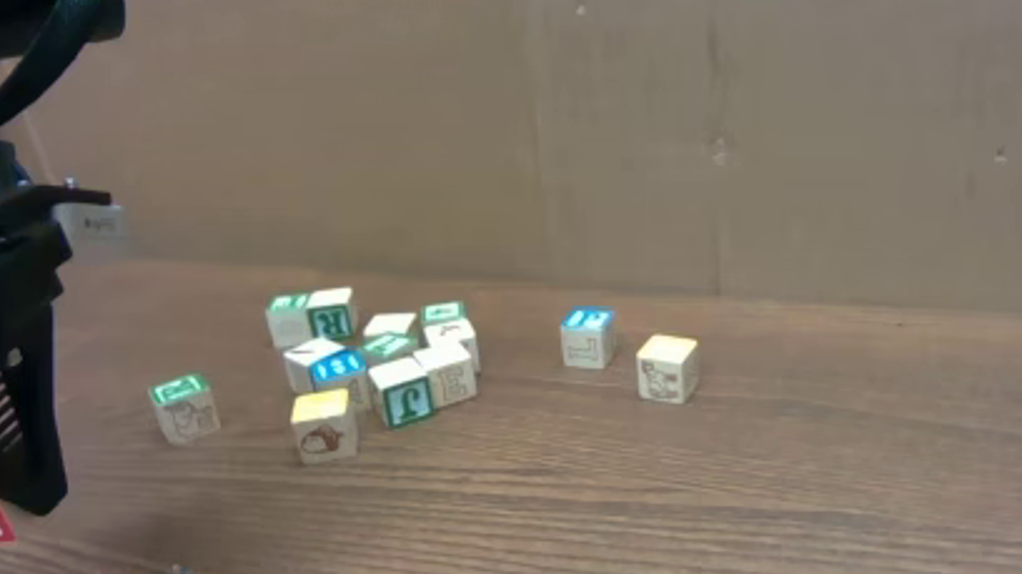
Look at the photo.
Query: Which side of the white cube at pixel column 667, row 357 is the inner side, facing the spoon-marked cube at pixel column 324, row 409, in the image, right or left?
Result: left
Query: To look directly at the white cube at pixel column 667, row 357, should a person sharing the camera's viewpoint turn right or left?
Result: right
